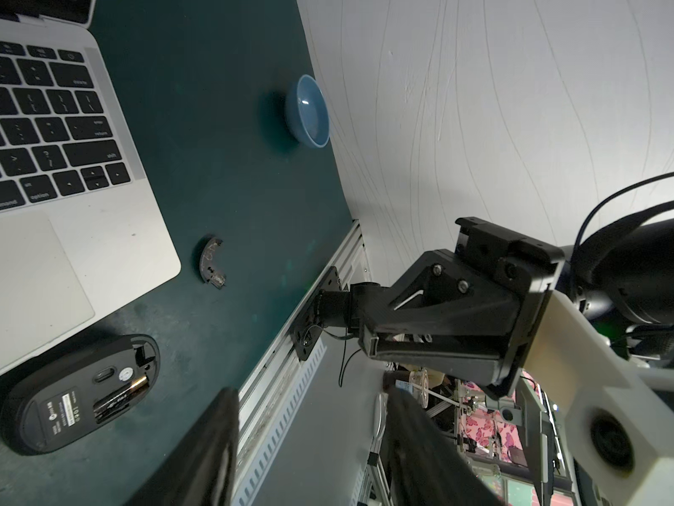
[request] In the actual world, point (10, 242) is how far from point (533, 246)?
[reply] roughly 13.3 inches
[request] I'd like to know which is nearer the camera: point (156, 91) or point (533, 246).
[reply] Point (533, 246) is the nearer one.
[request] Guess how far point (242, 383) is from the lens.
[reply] Its depth is about 14.4 inches.
